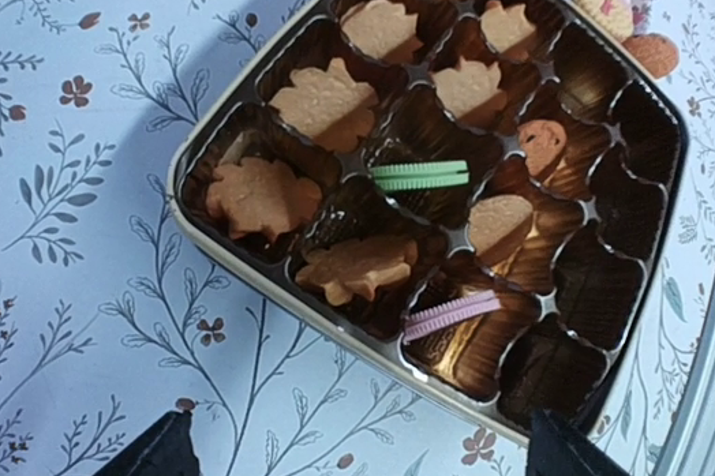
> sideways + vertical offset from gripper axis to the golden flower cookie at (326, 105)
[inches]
left 1 inch and up 2 inches
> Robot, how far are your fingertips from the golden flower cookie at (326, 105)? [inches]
5 inches
